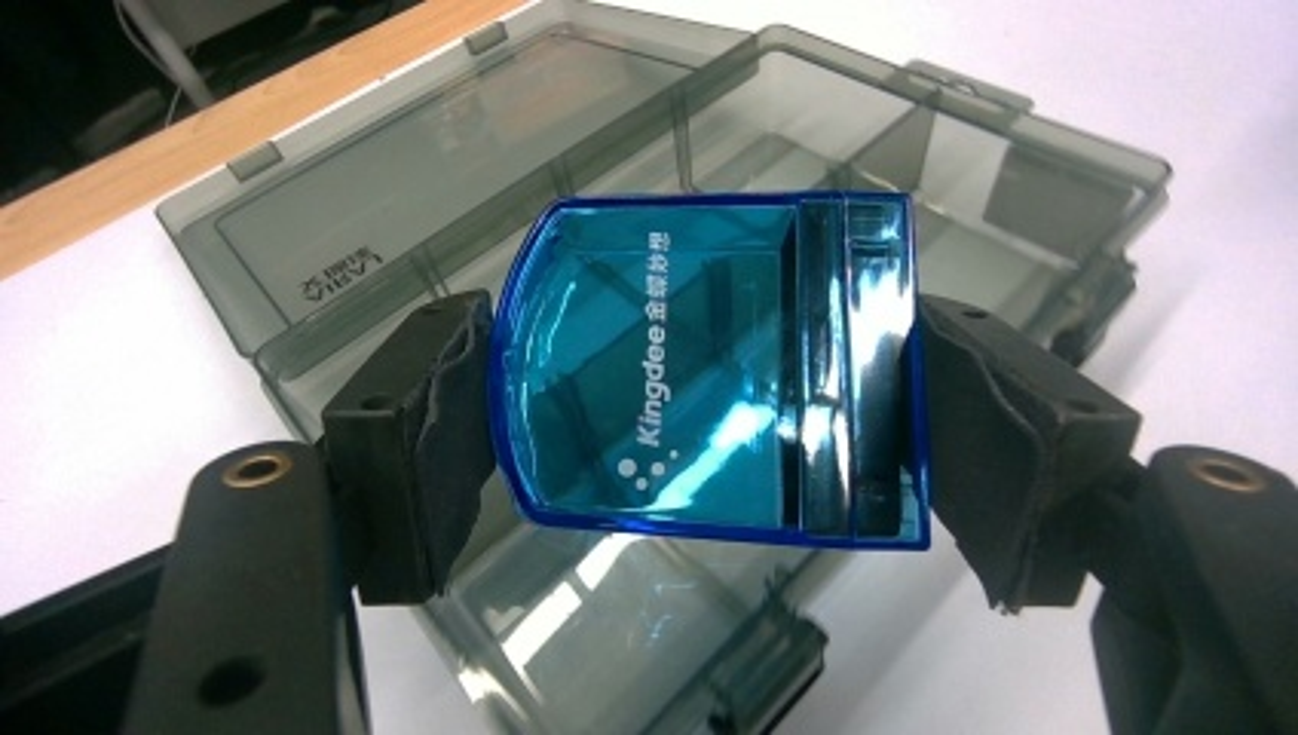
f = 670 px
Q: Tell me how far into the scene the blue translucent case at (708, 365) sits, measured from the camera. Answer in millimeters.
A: About 98 mm.
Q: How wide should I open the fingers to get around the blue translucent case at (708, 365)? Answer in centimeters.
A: About 6 cm.
